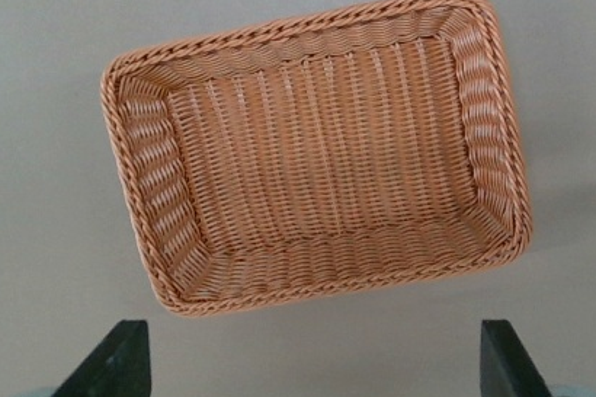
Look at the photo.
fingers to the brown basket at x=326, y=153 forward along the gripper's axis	0.38 meters
